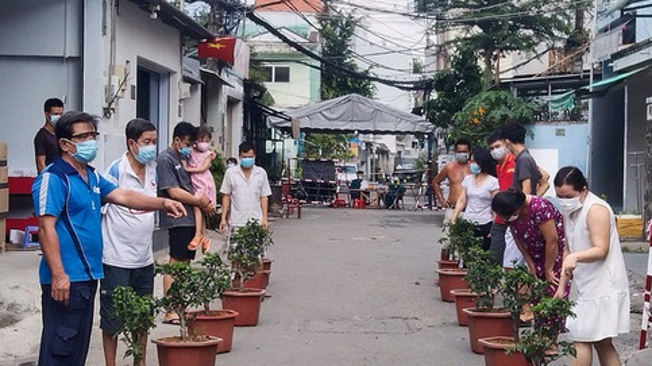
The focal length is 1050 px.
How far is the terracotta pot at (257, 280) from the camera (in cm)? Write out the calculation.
Opposite edges: (244, 281), (269, 281)
Actual size ≈ 29.9 cm
Size in pixels = 269 − 244 = 25 px
Distance = focal length × actual size / size in pixels = 1050 × 29.9 / 25 = 1255.8 cm
